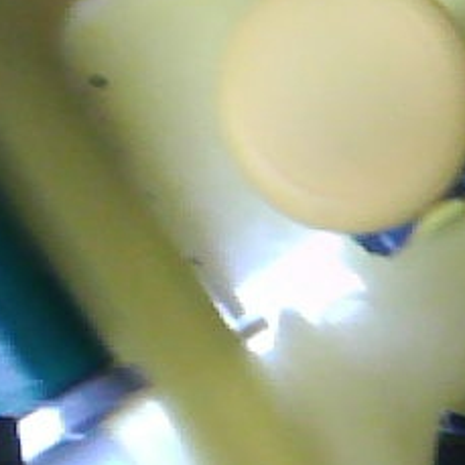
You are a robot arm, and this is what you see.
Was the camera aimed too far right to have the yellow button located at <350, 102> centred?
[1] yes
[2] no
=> 2
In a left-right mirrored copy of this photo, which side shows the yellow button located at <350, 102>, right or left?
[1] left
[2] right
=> 1
